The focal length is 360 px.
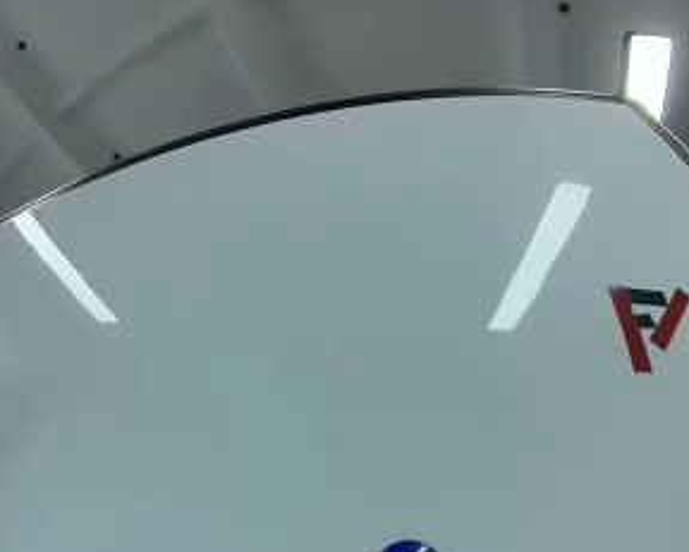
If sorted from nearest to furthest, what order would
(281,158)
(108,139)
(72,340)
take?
(72,340), (281,158), (108,139)

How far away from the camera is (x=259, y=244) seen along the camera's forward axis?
274mm

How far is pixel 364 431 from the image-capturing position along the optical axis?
0.513 ft

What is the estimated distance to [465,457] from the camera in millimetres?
140

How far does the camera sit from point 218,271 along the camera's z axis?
0.860 ft

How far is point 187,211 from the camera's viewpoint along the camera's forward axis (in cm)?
33.6

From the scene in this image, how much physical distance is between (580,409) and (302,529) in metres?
0.14

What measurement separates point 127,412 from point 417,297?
19.0 centimetres

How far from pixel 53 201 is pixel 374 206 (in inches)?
20.06

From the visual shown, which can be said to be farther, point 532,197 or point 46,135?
point 46,135

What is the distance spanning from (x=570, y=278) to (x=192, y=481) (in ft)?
0.80

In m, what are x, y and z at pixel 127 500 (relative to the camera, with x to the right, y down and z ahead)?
(-0.118, 0.113, 0.148)

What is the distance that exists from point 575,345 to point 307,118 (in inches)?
14.77

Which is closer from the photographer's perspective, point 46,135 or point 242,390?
point 242,390

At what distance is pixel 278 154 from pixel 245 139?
0.251 feet

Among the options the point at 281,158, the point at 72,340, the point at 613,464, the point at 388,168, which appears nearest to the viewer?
the point at 613,464

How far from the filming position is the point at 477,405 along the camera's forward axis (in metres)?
0.16

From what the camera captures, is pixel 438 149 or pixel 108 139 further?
pixel 108 139

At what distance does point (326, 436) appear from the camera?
0.16 meters

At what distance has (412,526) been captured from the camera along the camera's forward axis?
4.80 inches

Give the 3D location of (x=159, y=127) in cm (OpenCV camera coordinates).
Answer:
(-133.2, -116.3, 257.1)

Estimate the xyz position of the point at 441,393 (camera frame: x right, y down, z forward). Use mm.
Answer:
(48, 55, 166)

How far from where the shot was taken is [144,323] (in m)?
0.24
